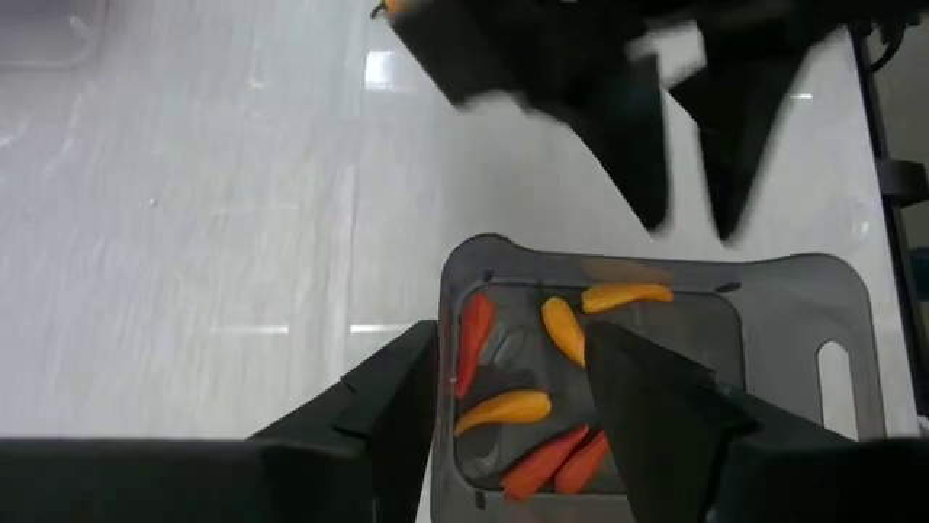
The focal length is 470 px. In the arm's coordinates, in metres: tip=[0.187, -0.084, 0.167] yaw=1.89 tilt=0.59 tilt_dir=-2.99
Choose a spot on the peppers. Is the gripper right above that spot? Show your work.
Peppers: at (540, 407)
Spot straight below the gripper: (456, 367)
Error right in the picture ≈ 0.047 m
Error up in the picture ≈ -0.022 m
Picture right, in the arm's axes = (cos(yaw), sin(yaw)) = (cos(1.89), sin(1.89)) = (-0.314, 0.949)
Picture up, in the arm's axes = (-sin(yaw), cos(yaw)) = (-0.949, -0.314)
Move = error right · picture right + error up · picture up = 0.047 · (-0.314, 0.949) + (-0.022) · (-0.949, -0.314) = (0.006, 0.052) m
Goal = tip + move = (0.187, -0.084) + (0.006, 0.052) = (0.193, -0.032) m
Distance to move = √(0.006² + 0.052²) = 0.052 m
Lined up (within 0.02 m)? 0.052 ≥ 0.02, so no
